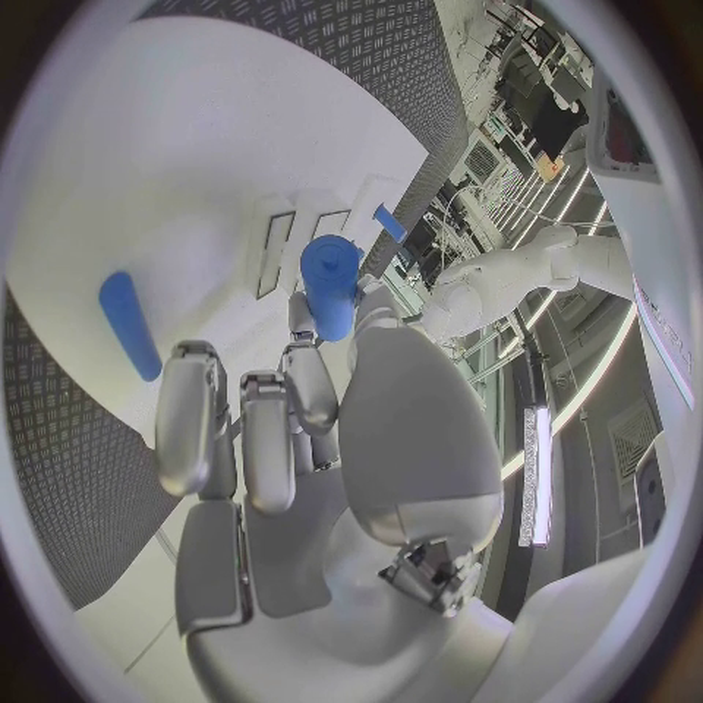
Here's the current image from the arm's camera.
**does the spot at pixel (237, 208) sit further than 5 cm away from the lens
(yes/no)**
yes

